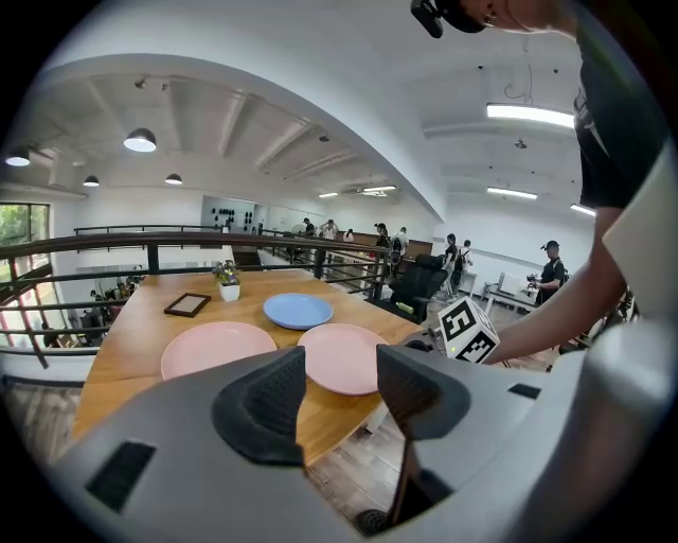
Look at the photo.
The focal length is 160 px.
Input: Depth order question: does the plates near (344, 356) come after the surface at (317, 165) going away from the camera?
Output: No
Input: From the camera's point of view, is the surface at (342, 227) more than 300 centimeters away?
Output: Yes
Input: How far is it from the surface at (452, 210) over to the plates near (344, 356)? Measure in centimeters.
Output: Approx. 580.5 centimeters
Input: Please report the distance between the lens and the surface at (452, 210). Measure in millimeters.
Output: Approx. 4337 millimeters
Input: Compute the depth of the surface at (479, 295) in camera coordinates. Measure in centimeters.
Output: Approx. 404.6 centimeters
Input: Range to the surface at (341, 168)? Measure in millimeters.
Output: Approx. 4599 millimeters
